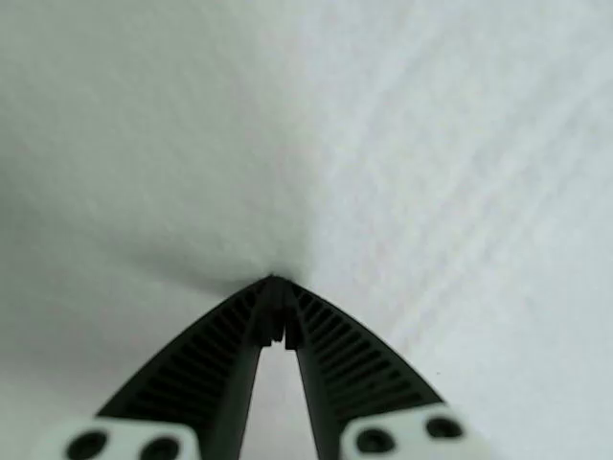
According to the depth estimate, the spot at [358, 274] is 149 mm from the camera.
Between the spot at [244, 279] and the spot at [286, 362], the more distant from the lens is the spot at [286, 362].
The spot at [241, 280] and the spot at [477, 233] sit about 80 mm from each other.
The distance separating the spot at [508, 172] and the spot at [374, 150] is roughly 45 mm.
